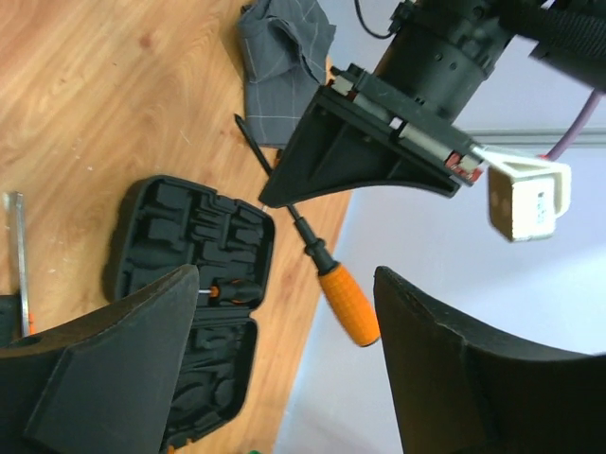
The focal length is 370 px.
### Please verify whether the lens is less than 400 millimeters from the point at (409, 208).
no

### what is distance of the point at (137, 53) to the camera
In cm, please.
approx. 36.4 centimeters

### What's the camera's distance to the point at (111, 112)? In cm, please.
approx. 34.6 centimeters

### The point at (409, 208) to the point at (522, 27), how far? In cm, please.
approx. 68.7 centimeters

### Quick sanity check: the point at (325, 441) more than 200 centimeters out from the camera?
no

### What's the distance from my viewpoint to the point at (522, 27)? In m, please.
approx. 0.185 meters

